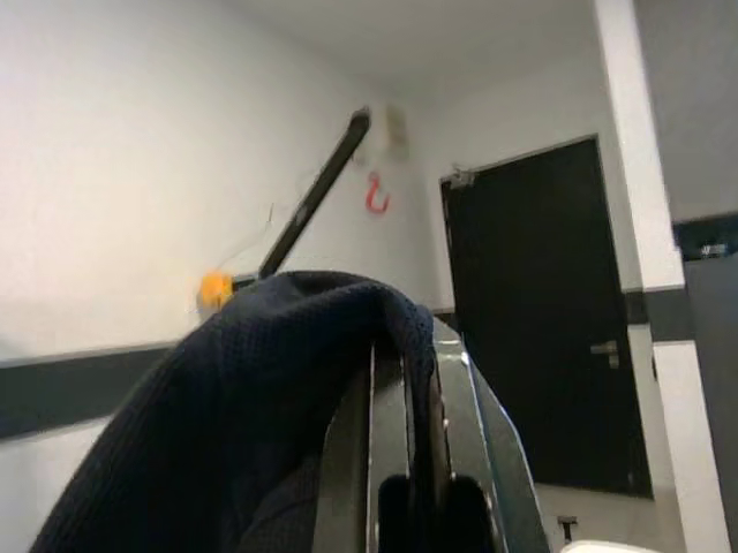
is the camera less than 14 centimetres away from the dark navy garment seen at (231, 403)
yep

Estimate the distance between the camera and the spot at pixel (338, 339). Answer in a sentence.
I'd say 8.9 centimetres.

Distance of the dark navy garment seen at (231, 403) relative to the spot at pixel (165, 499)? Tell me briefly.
About 1.9 centimetres.

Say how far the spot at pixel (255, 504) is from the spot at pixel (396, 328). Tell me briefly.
Estimated: 4.3 centimetres.

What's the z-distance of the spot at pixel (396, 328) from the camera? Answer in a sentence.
The camera is 8.3 centimetres from the spot at pixel (396, 328).

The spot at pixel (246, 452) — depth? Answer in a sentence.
I'd say 9.0 centimetres.

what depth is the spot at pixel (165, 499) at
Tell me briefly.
Around 8.2 centimetres.

